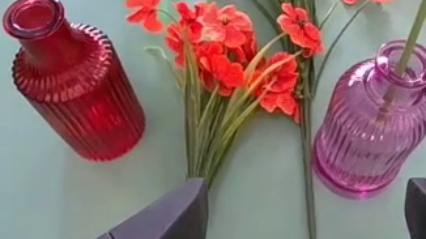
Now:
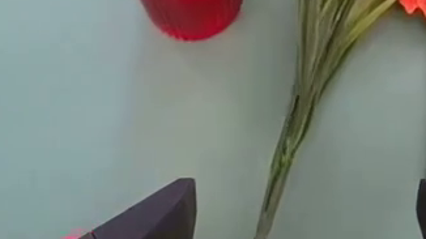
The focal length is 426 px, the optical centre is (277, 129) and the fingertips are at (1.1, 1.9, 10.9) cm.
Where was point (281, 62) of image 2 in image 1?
[179, 165]
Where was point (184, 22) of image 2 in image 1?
[98, 148]
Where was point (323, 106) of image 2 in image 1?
[215, 193]
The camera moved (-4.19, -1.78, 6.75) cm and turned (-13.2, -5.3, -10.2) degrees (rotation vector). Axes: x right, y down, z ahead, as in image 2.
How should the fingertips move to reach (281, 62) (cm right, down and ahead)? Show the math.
In image 1: (179, 165)
Lens distortion: small
With the camera's turn undone = (179, 165) rotated by (13.2, 5.3, 10.2) degrees = (223, 53)
Disparity in x = 223 - 281 = -58 px
Pixels from centre = 223 - 277 = -54 px
Depth = (focal length × move right - pixels from centre × move ahead) / disparity = (426 × (-4.19) - (-54) × 6.75) / (-58) = (-1784.94 - (-364.5)) / (-58) = -1420.44 / (-58) = 24.5 cm
Right of the camera = (x - centre x) × depth / focal length = (281 - 277) × 24.5 / 426 = 0.2 cm
Down from the camera = (y - centre y) × depth / focal length = (62 - 129) × 24.5 / 426 = -3.9 cm
From the fingertips = (right, down, depth) - fingertips = (0.2, -3.9, 24.5) - (1.1, 1.9, 10.9) = (-0.9, -5.8, 13.6) cm
If I closed now, would that point be between the fingertips? no
